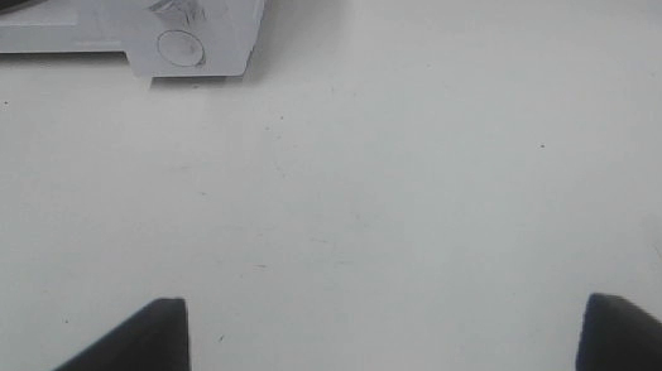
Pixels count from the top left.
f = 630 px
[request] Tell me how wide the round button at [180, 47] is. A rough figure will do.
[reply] Roughly 4 cm.
